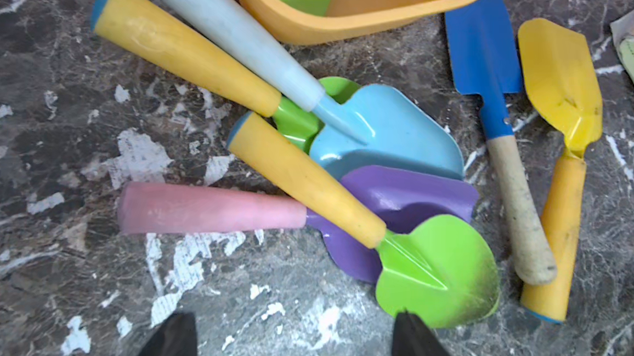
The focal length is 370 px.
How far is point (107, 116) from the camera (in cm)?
21.3
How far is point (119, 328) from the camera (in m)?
0.203
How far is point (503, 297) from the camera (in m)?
0.261
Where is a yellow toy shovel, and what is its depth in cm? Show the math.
Position in the image: (563, 90)
Endpoints: (559, 26), (563, 320)
Size in the image = sqrt((563 - 559)^2 + (320 - 26)^2) = 294 px
Actual size: about 19.6 cm
Depth = focal length * actual size / size in the image = 370 * 19.6 / 294 = 24.7 cm
